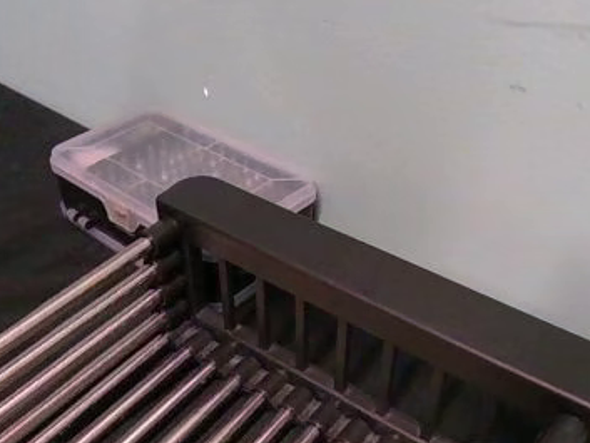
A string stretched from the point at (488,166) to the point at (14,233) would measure 0.313 metres.
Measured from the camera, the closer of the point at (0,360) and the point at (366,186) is the point at (0,360).
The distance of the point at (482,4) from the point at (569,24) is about 0.039 metres.
